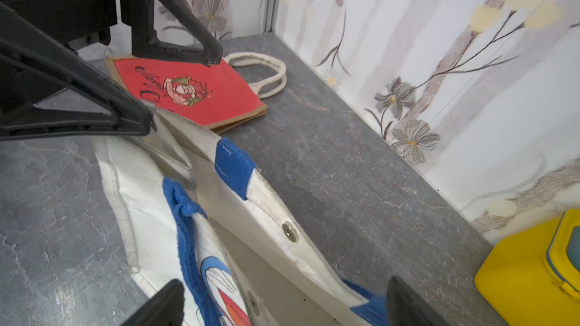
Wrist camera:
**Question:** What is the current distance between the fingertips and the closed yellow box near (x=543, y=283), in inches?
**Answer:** About 17.0 inches.

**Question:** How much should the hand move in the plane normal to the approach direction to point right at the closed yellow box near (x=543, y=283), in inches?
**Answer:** Right by 14.2 inches and down by 7.3 inches.

